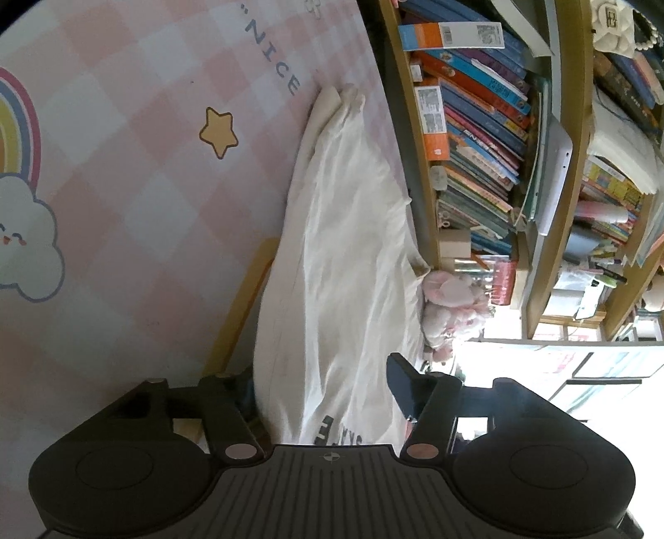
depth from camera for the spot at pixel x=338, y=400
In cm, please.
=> ~24 centimeters
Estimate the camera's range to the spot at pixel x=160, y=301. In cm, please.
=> ~11 centimeters
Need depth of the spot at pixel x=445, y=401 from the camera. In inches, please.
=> ~3 inches
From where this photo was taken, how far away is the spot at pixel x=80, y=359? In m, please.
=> ~0.07 meters
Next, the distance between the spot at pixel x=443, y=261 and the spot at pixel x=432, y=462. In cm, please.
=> ~70 centimeters
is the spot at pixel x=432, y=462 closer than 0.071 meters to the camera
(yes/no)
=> yes
